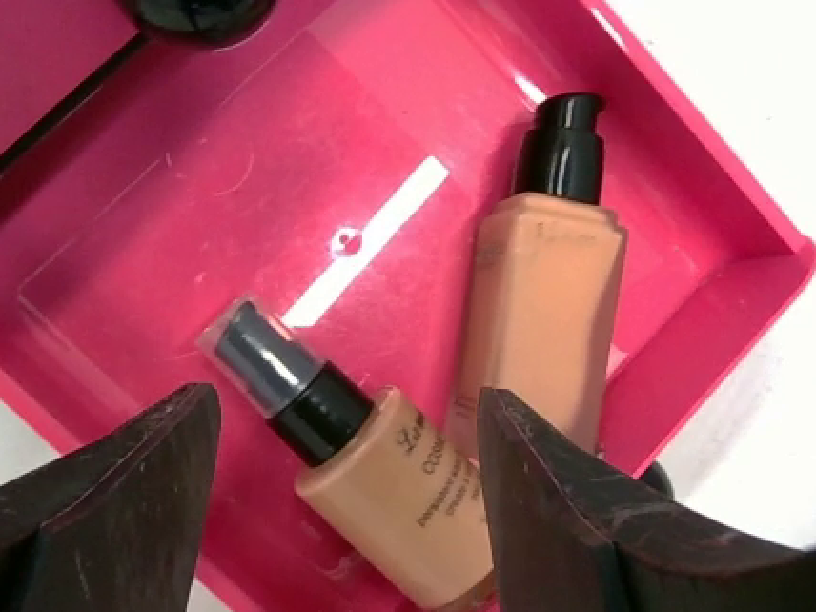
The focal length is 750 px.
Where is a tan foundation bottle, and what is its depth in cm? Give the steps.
Position in the image: (548, 250)
Endpoints: (475, 267), (619, 288)
Size in the image = √((619 - 475)² + (288 - 267)²) = 146 px
True size ≈ 3.7 cm
Distance = focal length × true size / size in the image = 750 × 3.7 / 146 = 19.0 cm
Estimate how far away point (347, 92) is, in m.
0.207
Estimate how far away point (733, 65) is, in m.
0.280
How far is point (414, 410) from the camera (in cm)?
18.6
